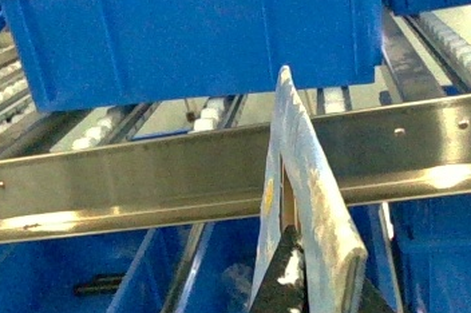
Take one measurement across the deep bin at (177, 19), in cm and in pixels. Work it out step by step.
Real span ≈ 44.3 cm
Endpoints: (14, 35), (380, 1)
Apparent span = √((380 − 14)² + (35 − 1)²) = 368 px
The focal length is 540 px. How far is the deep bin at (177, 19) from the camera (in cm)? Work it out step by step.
Distance = focal length × real span / apparent span = 540 × 44.3 / 368 = 65.0 cm
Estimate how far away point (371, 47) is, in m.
0.624
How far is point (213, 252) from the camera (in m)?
1.113
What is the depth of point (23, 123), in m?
0.710
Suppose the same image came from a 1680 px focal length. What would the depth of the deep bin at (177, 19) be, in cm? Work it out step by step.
Distance = focal length × real span / apparent span = 1680 × 44.3 / 368 = 202.2 cm
